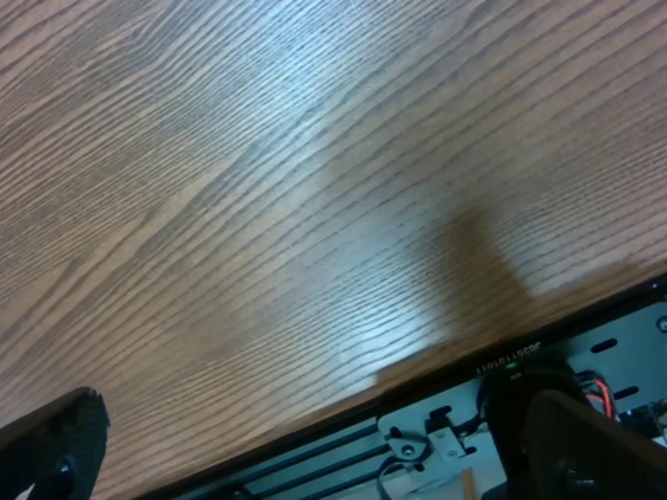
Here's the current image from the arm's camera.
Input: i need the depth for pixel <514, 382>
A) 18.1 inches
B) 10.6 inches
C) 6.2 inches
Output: B
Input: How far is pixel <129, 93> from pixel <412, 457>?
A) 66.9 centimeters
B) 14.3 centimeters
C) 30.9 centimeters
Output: C
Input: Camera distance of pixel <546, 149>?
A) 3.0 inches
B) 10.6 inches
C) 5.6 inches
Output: B
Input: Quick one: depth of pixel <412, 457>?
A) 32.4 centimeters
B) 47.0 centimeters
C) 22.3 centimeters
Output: A
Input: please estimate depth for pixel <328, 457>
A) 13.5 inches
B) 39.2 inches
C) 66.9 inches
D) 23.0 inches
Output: A
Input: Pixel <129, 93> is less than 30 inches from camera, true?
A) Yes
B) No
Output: A
